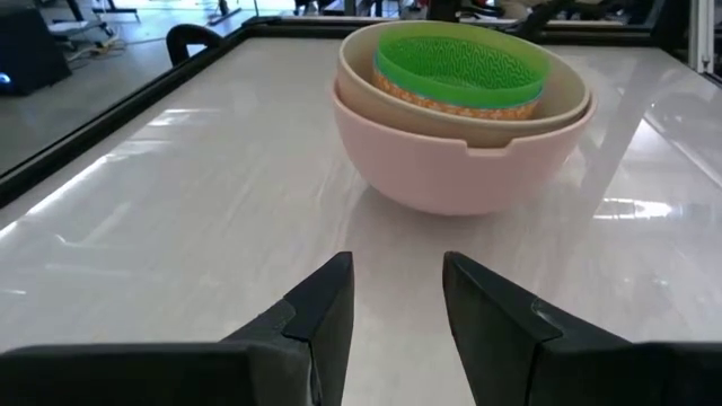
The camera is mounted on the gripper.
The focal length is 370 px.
The pink-salmon bowl at 452,164 - right of the hand or not?

Yes

What's the forward offset of the pink-salmon bowl at 452,164 from the fingertips along the tool axis? A rough figure will do.

10 cm

